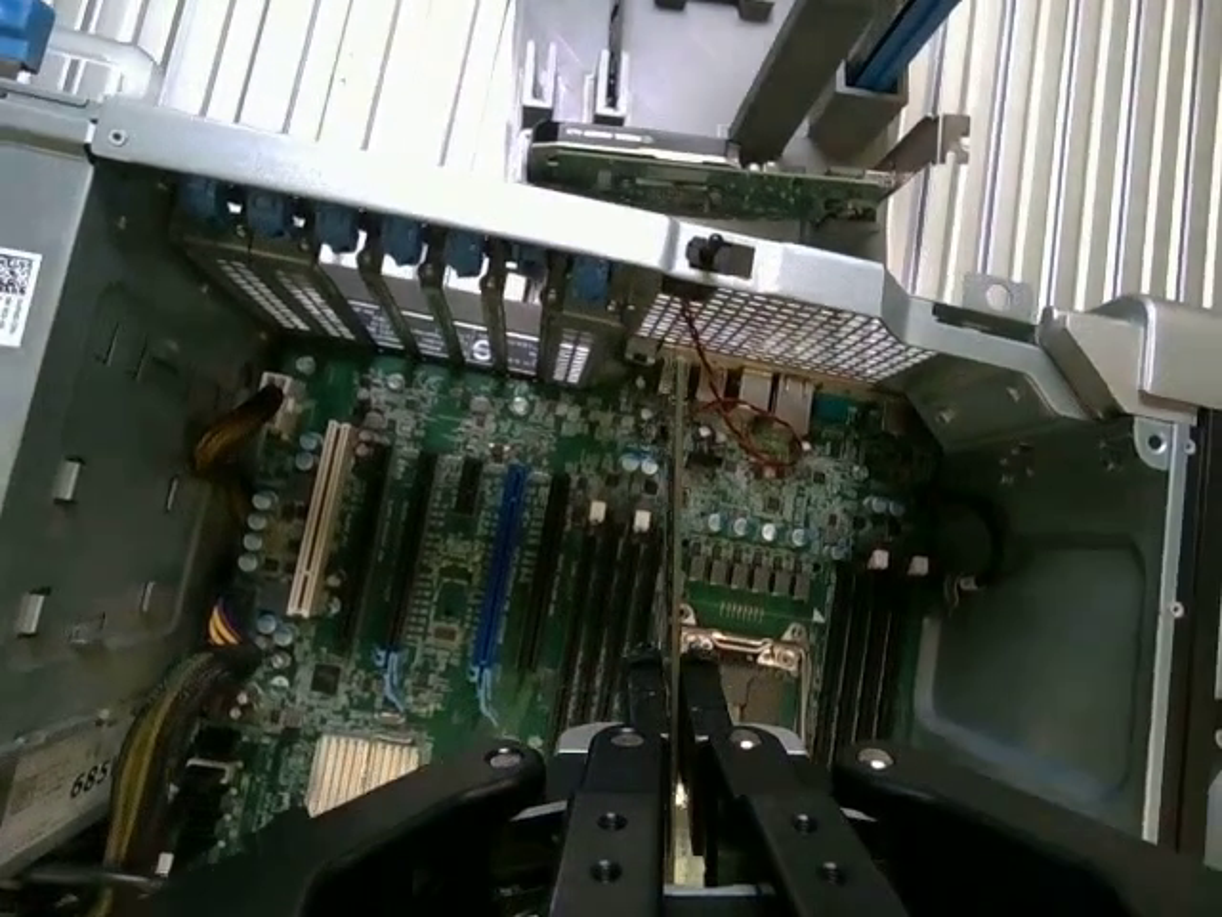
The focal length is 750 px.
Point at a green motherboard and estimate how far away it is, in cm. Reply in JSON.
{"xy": [455, 545], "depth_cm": 34.4}
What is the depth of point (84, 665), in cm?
23.9
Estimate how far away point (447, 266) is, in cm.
24.7
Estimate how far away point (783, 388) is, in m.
0.340
